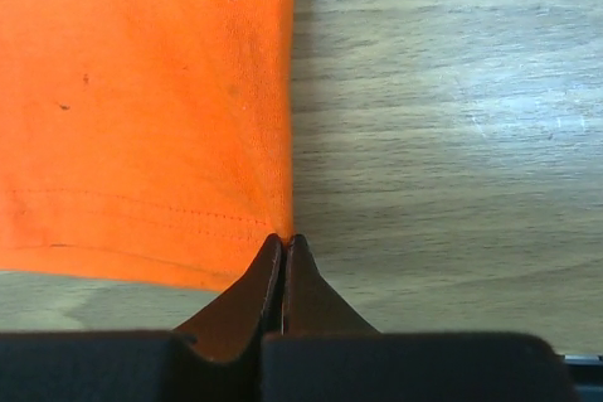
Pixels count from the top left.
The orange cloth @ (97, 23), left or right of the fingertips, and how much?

Left by 5.8 cm.

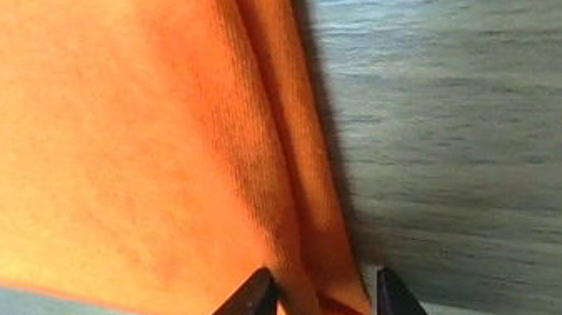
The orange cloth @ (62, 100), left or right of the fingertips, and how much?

Left by 5.6 cm.

